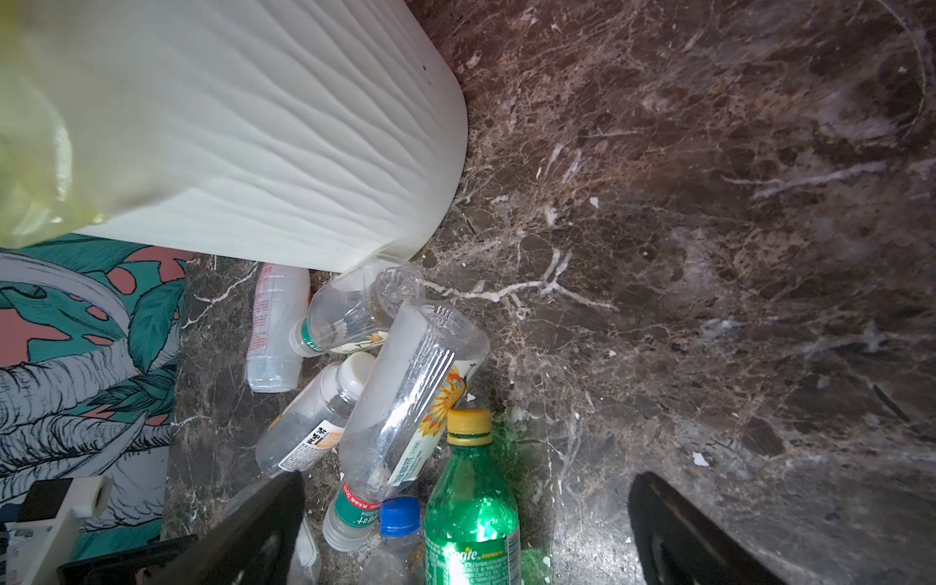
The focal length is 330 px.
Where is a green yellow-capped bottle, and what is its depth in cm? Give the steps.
Location: (471, 506)
Edge pixels: (429, 498), (514, 496)
Size in pixels = sqrt((514 - 429)^2 + (498 - 496)^2) = 85 px
Real size: about 5.5 cm
Depth = focal length * real size / size in pixels = 330 * 5.5 / 85 = 21.4 cm
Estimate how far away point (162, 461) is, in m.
0.600
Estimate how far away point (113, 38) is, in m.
0.112
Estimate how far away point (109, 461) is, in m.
0.544
